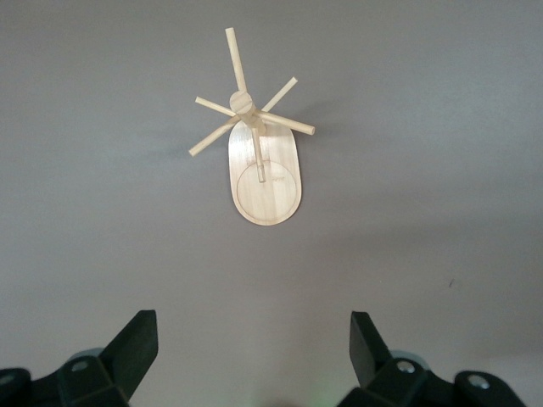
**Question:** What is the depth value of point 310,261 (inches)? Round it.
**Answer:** 26 in

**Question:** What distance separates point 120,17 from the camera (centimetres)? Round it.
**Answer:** 62 cm

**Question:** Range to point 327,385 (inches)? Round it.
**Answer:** 28 in

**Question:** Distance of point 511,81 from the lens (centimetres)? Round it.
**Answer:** 62 cm

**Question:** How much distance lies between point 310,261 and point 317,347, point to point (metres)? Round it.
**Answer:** 0.19 m

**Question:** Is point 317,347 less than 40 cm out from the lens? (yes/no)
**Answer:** no

